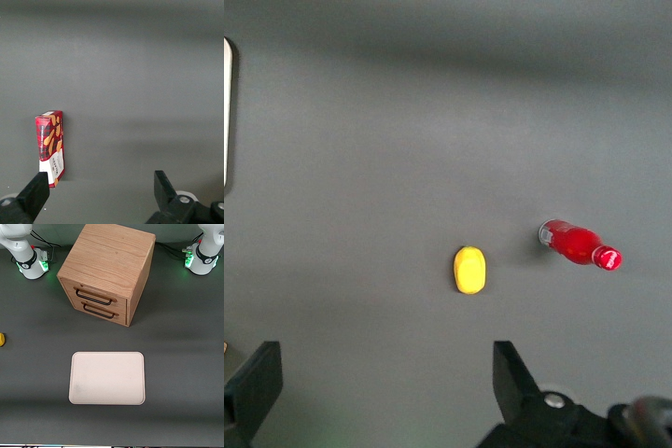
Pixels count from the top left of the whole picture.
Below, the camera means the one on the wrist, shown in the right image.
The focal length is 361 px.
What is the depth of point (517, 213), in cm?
60.7
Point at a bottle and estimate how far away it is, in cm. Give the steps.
Position in the image: (579, 244)
Edges: (574, 262), (586, 228)
Size in pixels = √((586 - 574)² + (262 - 228)²) = 36 px
Real size ≈ 5.1 cm
Distance = focal length · real size / size in pixels = 361 · 5.1 / 36 = 51.1 cm
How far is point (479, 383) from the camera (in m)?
0.652
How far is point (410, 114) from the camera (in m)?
0.583
